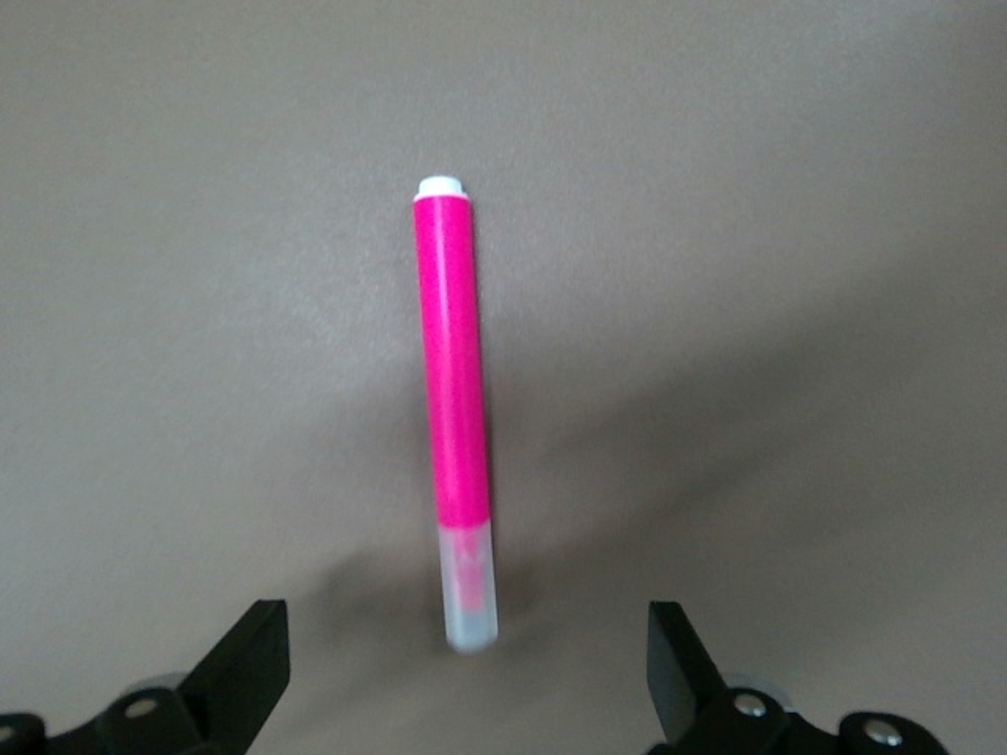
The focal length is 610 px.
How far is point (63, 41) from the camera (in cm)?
15.7
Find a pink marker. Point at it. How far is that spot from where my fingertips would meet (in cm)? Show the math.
Where the fingertips would meet: at (470, 614), depth ≈ 16.4 cm
Pink marker: at (442, 211), depth ≈ 15.1 cm
Ahead = object depth - fingertip depth = 15.1 - 16.4 = -1.3 cm
Right of the fingertips ≈ -0.6 cm
Down from the fingertips ≈ -10.5 cm
Straight-line distance = √(ahead² + right² + down²) = √((-1.3)² + (-0.6)² + (-10.5)²) = 10.6 cm
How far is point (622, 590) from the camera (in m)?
0.173
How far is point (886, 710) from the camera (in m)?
0.176
